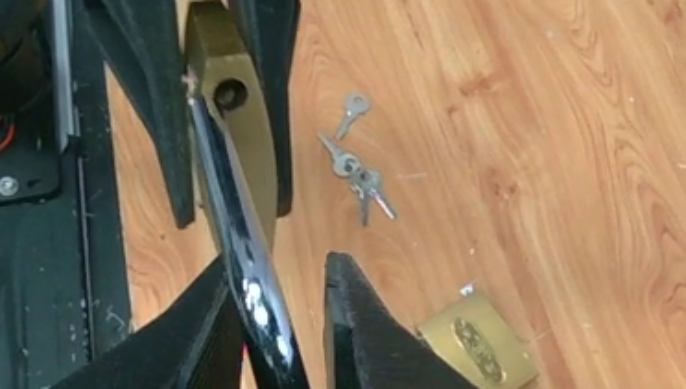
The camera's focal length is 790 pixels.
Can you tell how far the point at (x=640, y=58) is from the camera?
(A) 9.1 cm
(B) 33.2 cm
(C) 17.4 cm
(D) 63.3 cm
D
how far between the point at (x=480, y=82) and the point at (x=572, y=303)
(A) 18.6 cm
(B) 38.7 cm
A
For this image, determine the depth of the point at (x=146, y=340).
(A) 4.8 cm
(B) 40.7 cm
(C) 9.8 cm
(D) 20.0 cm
C
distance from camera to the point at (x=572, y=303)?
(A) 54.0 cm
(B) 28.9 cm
A
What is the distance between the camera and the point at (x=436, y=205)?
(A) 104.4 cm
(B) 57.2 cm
B
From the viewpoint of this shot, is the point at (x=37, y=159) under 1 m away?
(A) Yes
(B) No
A
